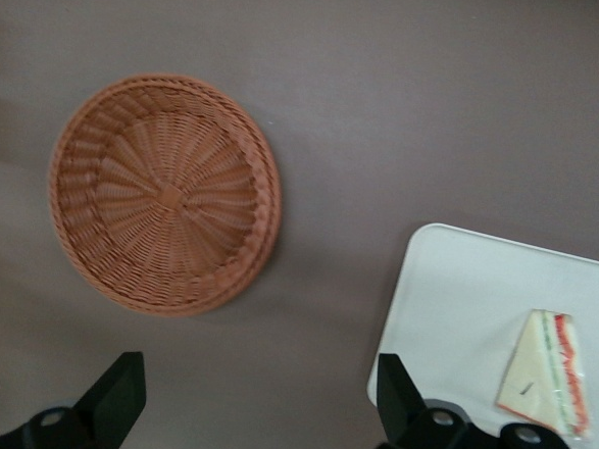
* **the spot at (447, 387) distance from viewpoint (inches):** 20.9
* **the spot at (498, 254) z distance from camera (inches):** 19.8
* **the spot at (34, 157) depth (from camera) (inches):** 21.2
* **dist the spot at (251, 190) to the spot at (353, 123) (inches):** 6.0
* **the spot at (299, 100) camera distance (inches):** 19.7
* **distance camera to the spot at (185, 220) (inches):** 20.3
